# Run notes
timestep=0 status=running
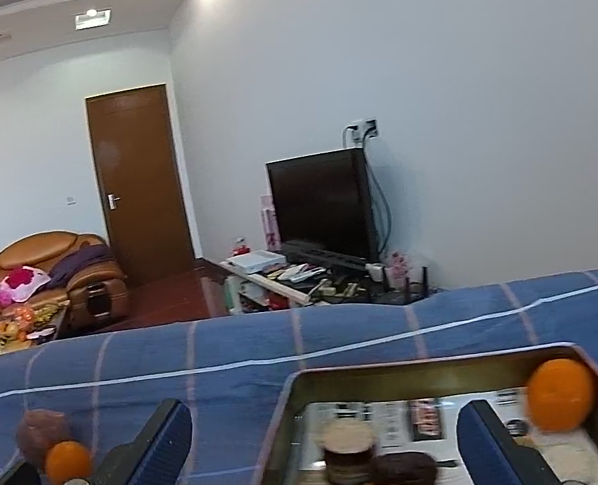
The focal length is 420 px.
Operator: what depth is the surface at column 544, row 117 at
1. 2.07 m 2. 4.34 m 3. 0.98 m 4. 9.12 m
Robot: 3
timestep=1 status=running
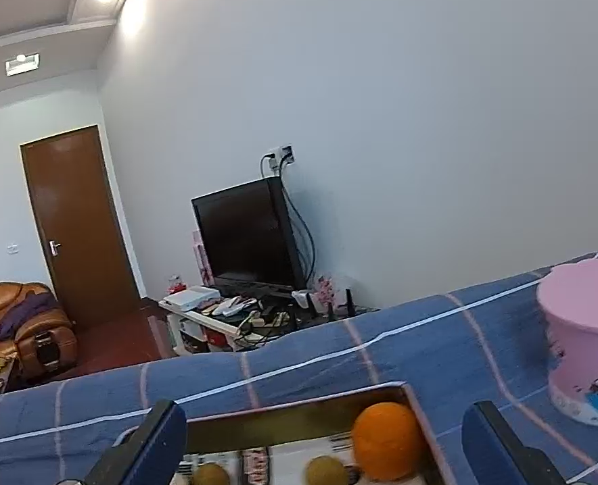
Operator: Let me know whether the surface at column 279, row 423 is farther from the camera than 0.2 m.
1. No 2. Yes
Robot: 2
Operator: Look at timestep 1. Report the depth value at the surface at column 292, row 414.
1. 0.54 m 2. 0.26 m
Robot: 2
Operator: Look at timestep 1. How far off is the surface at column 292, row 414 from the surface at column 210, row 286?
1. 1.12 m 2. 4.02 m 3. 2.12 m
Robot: 3
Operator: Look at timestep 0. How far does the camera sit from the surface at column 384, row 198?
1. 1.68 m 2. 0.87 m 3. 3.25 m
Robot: 1
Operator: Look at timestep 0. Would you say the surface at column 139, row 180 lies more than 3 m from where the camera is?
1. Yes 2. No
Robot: 1
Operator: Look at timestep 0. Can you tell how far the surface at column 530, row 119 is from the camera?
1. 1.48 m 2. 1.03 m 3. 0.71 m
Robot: 2
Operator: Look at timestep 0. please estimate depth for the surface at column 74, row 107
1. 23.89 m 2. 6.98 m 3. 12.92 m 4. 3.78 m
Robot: 4
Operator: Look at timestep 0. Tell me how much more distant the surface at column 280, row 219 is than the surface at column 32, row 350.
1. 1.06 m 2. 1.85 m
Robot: 2
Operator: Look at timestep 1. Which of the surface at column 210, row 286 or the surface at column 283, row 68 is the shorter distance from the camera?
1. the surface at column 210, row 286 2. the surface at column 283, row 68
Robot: 2
